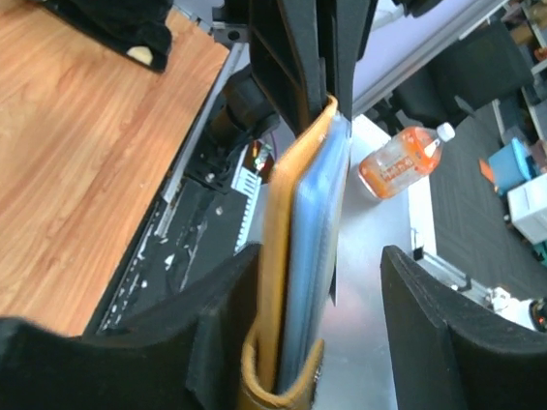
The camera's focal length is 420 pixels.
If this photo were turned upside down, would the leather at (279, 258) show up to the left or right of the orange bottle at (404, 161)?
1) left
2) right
2) right
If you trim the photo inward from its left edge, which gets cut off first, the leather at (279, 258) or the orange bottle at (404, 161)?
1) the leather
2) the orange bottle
1) the leather
